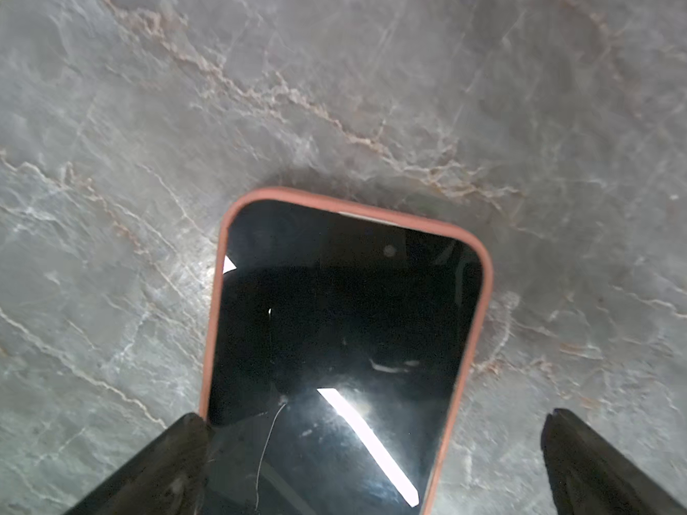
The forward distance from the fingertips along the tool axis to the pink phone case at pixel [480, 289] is 2.0 centimeters.
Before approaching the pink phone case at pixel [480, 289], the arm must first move 3.1 centimeters to the right and 3.2 centimeters up.
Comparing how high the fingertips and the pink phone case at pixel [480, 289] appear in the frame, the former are lower.
